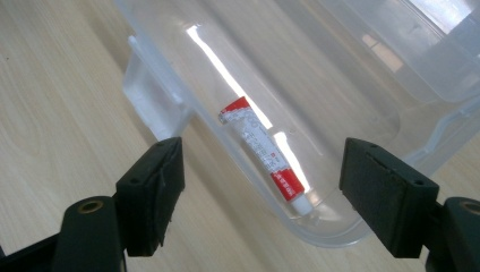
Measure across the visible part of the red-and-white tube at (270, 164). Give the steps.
Actual size: about 12.5 cm
Endpoints: (230, 104), (303, 214)
Size in the image = sqrt((303 - 230)^2 + (214 - 104)^2) = 132 px
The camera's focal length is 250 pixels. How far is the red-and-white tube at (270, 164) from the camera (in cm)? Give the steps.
Distance = focal length * actual size / size in the image = 250 * 12.5 / 132 = 23.7 cm
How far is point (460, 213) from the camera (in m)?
0.06
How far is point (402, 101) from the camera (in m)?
0.26
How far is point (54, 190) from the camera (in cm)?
23.7
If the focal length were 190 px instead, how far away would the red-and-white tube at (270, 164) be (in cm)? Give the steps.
Distance = focal length * actual size / size in the image = 190 * 12.5 / 132 = 18.0 cm
